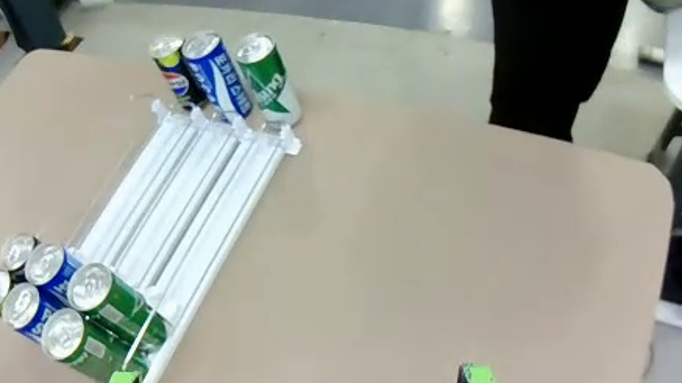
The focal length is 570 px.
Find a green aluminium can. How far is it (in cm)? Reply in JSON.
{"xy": [259, 61], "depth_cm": 65.6}
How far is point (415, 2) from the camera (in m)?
2.190
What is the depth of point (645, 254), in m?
0.540
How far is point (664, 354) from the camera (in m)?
1.261
